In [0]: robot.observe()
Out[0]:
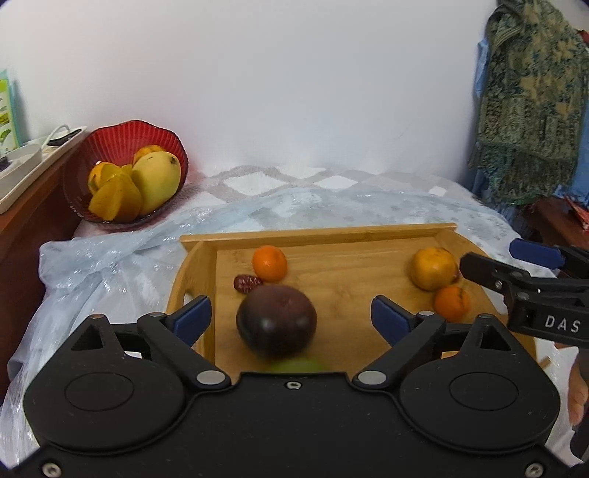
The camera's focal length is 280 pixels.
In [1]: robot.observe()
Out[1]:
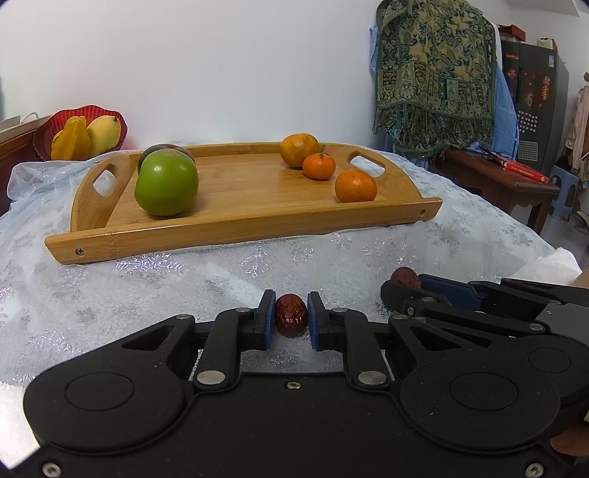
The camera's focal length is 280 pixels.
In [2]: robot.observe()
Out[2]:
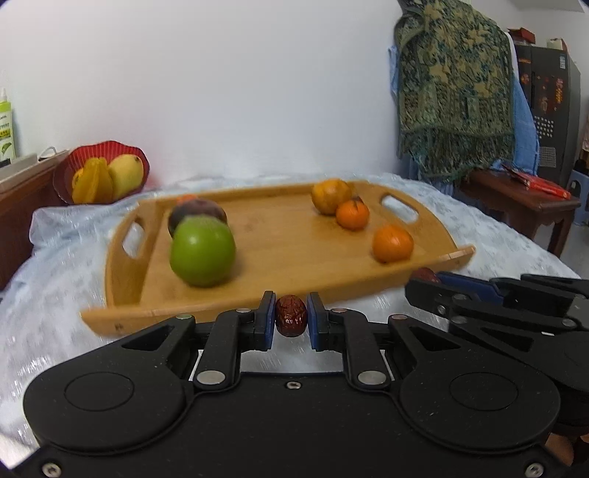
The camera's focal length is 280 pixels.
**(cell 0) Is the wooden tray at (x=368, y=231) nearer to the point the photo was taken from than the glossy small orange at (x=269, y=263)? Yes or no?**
no

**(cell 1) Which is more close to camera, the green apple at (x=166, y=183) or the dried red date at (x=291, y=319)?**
The dried red date, it seems.

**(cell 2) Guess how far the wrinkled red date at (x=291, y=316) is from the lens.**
Its depth is about 12.7 cm.

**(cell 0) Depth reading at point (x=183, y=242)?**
Close to 29.8 cm.

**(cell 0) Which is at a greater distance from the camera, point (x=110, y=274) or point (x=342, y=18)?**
Point (x=342, y=18), it's more distant.

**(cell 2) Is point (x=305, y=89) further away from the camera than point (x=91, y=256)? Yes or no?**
yes

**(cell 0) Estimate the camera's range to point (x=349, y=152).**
Depth: 60.1 cm.

